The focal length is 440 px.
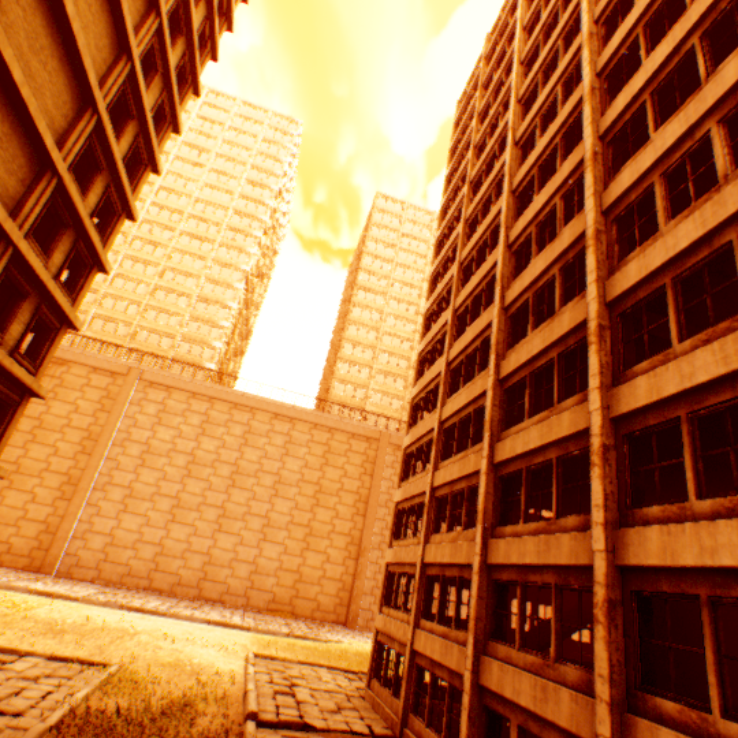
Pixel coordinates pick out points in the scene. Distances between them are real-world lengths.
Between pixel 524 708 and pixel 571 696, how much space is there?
6.19 ft

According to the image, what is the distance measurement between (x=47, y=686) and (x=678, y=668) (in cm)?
2049

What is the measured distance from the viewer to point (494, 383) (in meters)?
15.1

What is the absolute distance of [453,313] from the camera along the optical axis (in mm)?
22212

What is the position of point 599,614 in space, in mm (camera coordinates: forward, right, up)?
(7876, 4286, -4575)

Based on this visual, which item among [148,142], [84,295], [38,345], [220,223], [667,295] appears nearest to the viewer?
[667,295]

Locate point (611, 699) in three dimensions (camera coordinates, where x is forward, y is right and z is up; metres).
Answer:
(7.13, 4.13, -5.63)

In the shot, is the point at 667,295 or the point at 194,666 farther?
the point at 194,666

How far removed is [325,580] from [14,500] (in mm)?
26574

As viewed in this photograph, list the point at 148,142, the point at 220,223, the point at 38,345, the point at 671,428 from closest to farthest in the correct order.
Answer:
1. the point at 671,428
2. the point at 38,345
3. the point at 148,142
4. the point at 220,223

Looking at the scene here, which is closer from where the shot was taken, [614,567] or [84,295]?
[614,567]

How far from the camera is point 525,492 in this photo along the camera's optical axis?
11.9 meters

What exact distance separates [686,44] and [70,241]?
777 inches

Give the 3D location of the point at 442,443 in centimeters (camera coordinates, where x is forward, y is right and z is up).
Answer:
(1901, 321, -331)

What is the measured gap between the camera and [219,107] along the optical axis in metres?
69.9

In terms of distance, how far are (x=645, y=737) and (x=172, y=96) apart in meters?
27.4

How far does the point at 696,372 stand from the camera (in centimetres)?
771

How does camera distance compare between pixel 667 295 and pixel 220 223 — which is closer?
pixel 667 295

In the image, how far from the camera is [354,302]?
204 feet

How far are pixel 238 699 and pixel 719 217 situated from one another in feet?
68.3

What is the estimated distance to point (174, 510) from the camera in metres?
37.7

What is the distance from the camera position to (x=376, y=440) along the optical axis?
4501 centimetres

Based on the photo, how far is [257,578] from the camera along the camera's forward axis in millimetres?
37146
